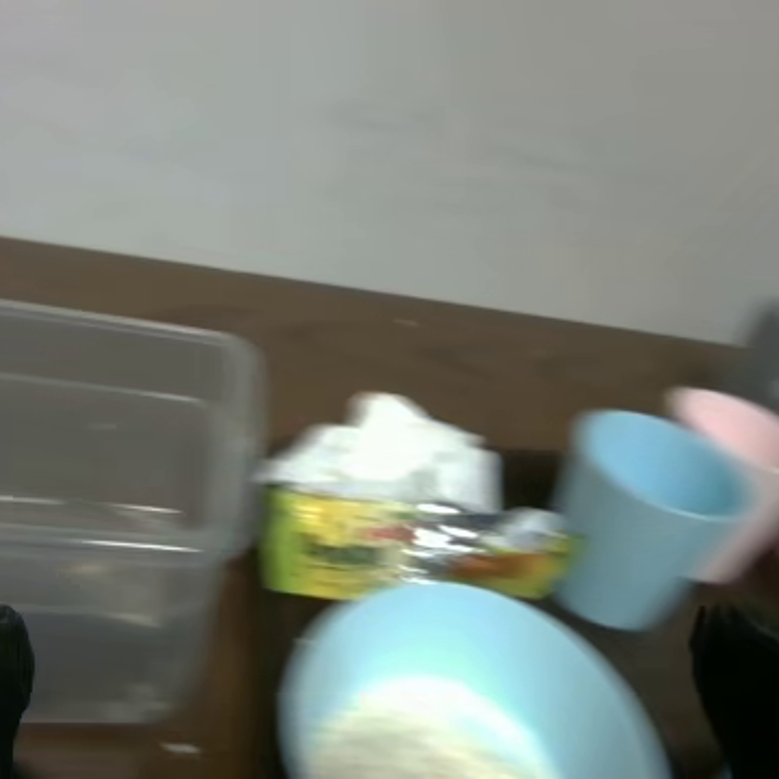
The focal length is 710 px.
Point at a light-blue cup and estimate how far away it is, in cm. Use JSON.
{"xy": [669, 529], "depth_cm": 28.5}
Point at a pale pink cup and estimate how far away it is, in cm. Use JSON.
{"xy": [760, 431], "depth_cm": 37.7}
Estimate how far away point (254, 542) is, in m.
0.33
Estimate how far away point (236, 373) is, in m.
0.28
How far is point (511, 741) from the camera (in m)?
0.25
